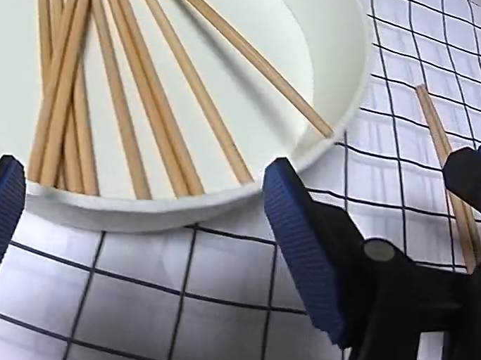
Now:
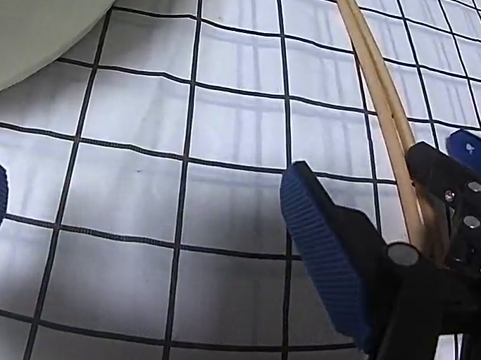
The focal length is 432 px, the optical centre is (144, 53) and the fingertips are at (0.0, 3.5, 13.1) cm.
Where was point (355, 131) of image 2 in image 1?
[441, 232]
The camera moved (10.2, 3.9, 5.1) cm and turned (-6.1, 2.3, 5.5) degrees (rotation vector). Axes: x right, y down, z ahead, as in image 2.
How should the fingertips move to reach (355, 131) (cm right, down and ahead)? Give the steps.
In image 1: (441, 232)
Lens distortion: too large to triangulate
Depth ≈ 19.7 cm
Right of the camera ≈ 10.7 cm
Down from the camera ≈ 3.9 cm
From the fingertips = (right, down, depth) − fingertips = (10.7, 3.9, 19.7) − (0.0, 3.5, 13.1) = (10.7, 0.4, 6.6) cm
Would closing now pinch that exact spot? no
